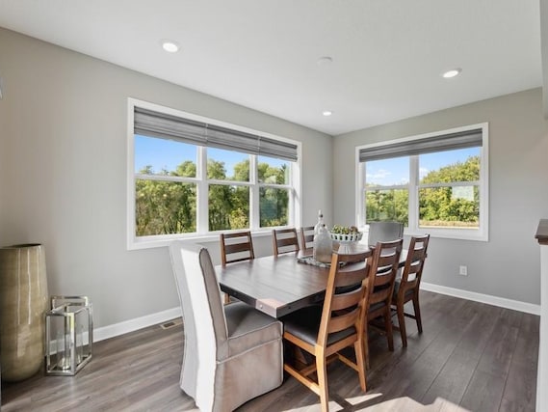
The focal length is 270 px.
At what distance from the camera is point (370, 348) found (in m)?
2.40

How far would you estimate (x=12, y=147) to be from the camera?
2.00 metres

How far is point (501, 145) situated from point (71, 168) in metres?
4.73

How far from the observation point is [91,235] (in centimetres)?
237

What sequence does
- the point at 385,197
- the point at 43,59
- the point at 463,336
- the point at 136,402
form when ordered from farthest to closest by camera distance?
the point at 385,197, the point at 463,336, the point at 43,59, the point at 136,402

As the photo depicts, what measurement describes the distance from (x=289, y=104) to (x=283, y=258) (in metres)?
2.12

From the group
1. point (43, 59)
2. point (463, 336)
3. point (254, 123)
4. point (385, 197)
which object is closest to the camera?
point (43, 59)

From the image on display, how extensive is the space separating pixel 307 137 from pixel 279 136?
2.33 ft

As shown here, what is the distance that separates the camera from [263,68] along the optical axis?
268 centimetres

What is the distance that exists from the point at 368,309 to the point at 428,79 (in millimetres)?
2518

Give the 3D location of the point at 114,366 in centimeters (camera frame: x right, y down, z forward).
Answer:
(-124, 123, 203)

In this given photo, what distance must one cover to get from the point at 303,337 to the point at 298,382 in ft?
1.53

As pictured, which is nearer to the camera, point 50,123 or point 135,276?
point 50,123

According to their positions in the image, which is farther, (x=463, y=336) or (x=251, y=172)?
(x=251, y=172)

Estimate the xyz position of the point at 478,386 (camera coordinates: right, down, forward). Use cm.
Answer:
(140, 124, 193)

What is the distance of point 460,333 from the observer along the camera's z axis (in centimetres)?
270

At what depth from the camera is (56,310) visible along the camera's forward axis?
1.98 meters

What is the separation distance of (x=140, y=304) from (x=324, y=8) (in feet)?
9.88

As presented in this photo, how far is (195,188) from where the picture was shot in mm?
3250

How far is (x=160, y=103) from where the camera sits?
284 cm

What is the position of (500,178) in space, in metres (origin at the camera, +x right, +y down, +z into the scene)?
(2.79, -0.35, 3.48)

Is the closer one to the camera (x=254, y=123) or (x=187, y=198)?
(x=187, y=198)

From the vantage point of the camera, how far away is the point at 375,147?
15.1 ft
